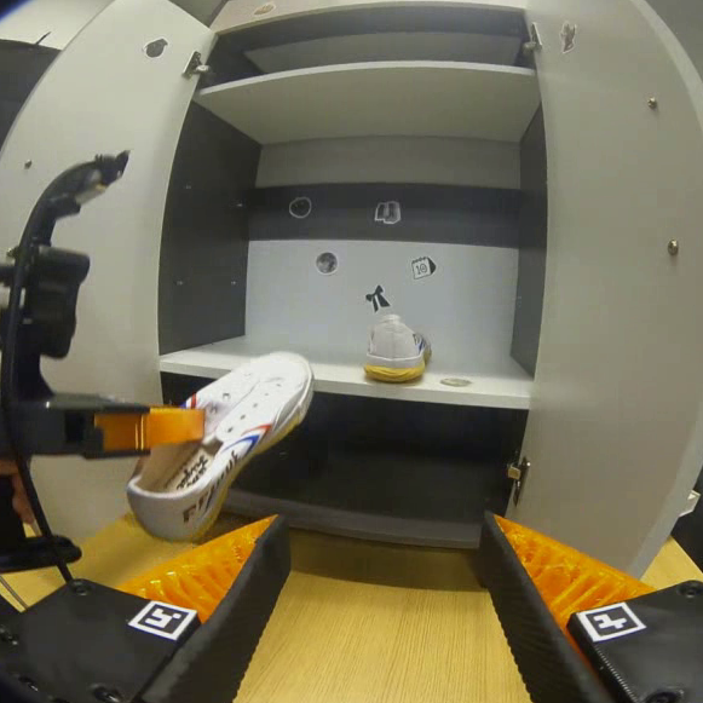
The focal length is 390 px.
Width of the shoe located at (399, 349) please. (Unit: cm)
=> 6.9 centimetres
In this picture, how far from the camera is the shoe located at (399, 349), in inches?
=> 16.1 inches
